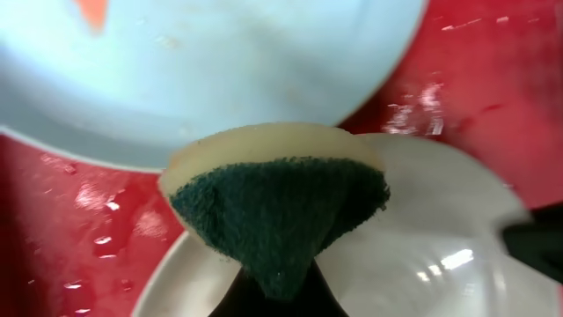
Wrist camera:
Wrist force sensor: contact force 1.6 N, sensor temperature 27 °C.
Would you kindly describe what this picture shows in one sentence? A cream and dark green sponge is held over a white plate, with a pale blue plate behind it on a wet red surface.
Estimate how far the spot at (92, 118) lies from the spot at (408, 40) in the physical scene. 12.9 centimeters
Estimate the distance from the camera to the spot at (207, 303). 11.2 centimeters
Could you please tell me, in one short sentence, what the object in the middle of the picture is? It is a sponge with a dark green scouring side.
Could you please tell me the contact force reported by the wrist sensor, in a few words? It is 1.6 N.
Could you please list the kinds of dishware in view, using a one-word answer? Plates
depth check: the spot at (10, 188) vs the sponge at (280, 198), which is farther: the spot at (10, 188)
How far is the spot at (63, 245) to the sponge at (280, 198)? 8.7 centimeters
